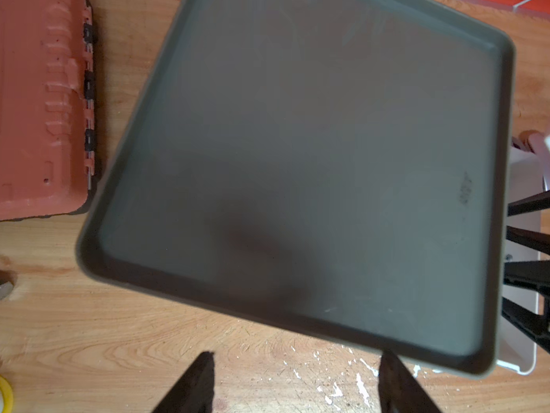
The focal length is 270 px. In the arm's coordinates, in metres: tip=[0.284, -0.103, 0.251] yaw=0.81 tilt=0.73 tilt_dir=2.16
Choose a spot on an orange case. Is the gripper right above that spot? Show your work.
Orange case: pixel (4, 77)
Spot straight below the gripper: (284, 347)
Gap right in the picture ~ -0.261 m
Gap up in the picture ~ 0.212 m
Picture right, in the arm's axes = (cos(yaw), sin(yaw)) = (cos(0.81), sin(0.81)) = (0.689, 0.724)
Picture up, in the arm's axes = (-sin(yaw), cos(yaw)) = (-0.724, 0.689)
Move = gap right * picture right + gap up * picture up = -0.261 * (0.689, 0.724) + 0.212 * (-0.724, 0.689) = (-0.333, -0.043) m
Goal = tip + move = (0.284, -0.103) + (-0.333, -0.043) = (-0.049, -0.146) m
Distance to move = sqrt((-0.333)**2 + (-0.043)**2) = 0.336 m
Lined up (within 0.02 m)? 0.336 >= 0.02, so no
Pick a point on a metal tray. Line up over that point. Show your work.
Metal tray: pixel (301, 200)
Spot straight below the gripper: (284, 347)
Gap right in the picture ~ 0.007 m
Gap up in the picture ~ 0.065 m
Picture right, in the arm's axes = (cos(yaw), sin(yaw)) = (cos(0.81), sin(0.81)) = (0.689, 0.724)
Picture up, in the arm's axes = (-sin(yaw), cos(yaw)) = (-0.724, 0.689)
Move = gap right * picture right + gap up * picture up = 0.007 * (0.689, 0.724) + 0.065 * (-0.724, 0.689) = (-0.042, 0.050) m
Goal = tip + move = (0.284, -0.103) + (-0.042, 0.050) = (0.242, -0.053) m
Distance to move = sqrt((-0.042)**2 + 0.050**2) = 0.065 m
Already lined up (within 0.02 m)? 0.065 >= 0.02, so no
